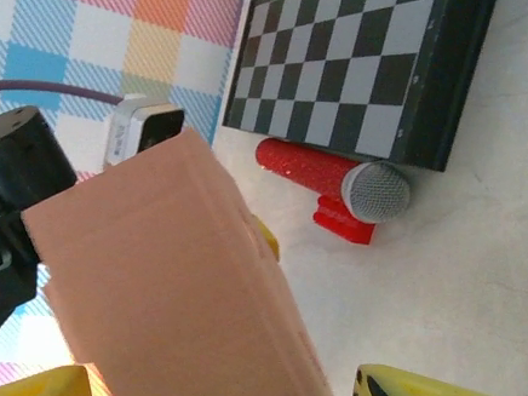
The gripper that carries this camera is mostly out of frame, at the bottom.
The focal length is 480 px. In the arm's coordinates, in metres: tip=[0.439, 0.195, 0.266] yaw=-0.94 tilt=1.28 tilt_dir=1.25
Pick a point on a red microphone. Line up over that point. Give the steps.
Red microphone: pixel (334, 176)
Spot straight below the gripper: (263, 391)
Gap right in the picture ~ -0.189 m, ignoring height (the point only appears right of the landing spot because of the viewpoint)
Gap up in the picture ~ 0.196 m
Picture right, in the arm's axes = (cos(yaw), sin(yaw)) = (cos(-0.94), sin(-0.94)) = (0.590, -0.808)
Picture up, in the arm's axes = (-sin(yaw), cos(yaw)) = (0.808, 0.590)
Move = gap right * picture right + gap up * picture up = -0.189 * (0.590, -0.808) + 0.196 * (0.808, 0.590) = (0.047, 0.268) m
Goal = tip + move = (0.439, 0.195) + (0.047, 0.268) = (0.486, 0.463) m
Length of the move = sqrt(0.047**2 + 0.268**2) = 0.272 m
Lined up before moving (within 0.02 m)? 0.272 >= 0.02, so no
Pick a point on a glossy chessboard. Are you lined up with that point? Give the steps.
Glossy chessboard: pixel (365, 53)
Spot straight below the gripper: (263, 391)
Gap right in the picture ~ -0.128 m, ignoring height (the point only appears right of the landing spot because of the viewpoint)
Gap up in the picture ~ 0.283 m
Picture right, in the arm's axes = (cos(yaw), sin(yaw)) = (cos(-0.94), sin(-0.94)) = (0.590, -0.808)
Picture up, in the arm's axes = (-sin(yaw), cos(yaw)) = (0.808, 0.590)
Move = gap right * picture right + gap up * picture up = -0.128 * (0.590, -0.808) + 0.283 * (0.808, 0.590) = (0.153, 0.270) m
Goal = tip + move = (0.439, 0.195) + (0.153, 0.270) = (0.592, 0.465) m
Length of the move = sqrt(0.153**2 + 0.270**2) = 0.310 m
Lined up (within 0.02 m)? 0.310 >= 0.02, so no
